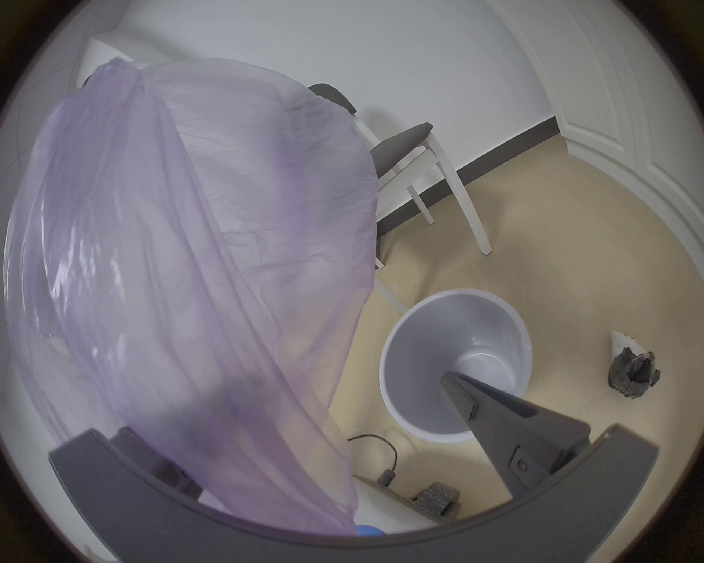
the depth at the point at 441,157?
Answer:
36.9cm
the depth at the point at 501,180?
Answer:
64.1cm
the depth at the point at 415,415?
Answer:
25.6cm
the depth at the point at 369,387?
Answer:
56.8cm
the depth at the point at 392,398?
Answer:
26.4cm
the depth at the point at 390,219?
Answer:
104.3cm
